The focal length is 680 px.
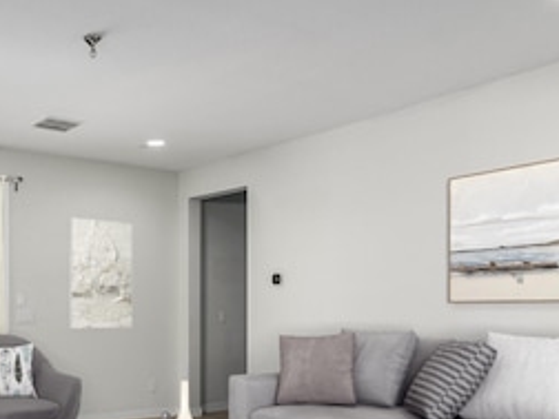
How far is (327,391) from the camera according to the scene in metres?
4.19

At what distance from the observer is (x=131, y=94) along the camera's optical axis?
4.38m

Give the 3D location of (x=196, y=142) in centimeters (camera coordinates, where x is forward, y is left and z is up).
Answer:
(575, 71, 53)

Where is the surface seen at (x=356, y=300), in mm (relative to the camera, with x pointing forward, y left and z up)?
(5126, -517, -672)

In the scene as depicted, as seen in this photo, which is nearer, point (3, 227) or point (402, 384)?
point (402, 384)

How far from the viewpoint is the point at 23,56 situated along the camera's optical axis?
3.61 meters

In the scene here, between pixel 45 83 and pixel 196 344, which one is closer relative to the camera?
pixel 45 83

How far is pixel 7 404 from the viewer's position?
398 centimetres

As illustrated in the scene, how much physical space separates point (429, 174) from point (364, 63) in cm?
105

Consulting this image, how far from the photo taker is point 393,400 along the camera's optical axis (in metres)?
4.15

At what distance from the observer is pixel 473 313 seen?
14.8ft

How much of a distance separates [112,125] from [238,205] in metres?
2.49

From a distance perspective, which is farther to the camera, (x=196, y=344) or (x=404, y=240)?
(x=196, y=344)

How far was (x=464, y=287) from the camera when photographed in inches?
179

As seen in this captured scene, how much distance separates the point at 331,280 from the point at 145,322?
79.5 inches

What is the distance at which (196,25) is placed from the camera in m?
3.43

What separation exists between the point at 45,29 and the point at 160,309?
3718 mm

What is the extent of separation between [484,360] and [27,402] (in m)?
2.70

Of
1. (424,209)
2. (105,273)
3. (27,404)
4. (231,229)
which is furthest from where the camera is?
(231,229)

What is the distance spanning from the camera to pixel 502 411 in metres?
3.59

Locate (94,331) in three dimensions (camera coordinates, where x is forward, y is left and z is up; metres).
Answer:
(5.94, 1.67, -1.10)

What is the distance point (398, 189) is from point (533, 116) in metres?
0.93

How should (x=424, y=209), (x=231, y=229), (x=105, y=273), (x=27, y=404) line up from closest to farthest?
(x=27, y=404) < (x=424, y=209) < (x=105, y=273) < (x=231, y=229)
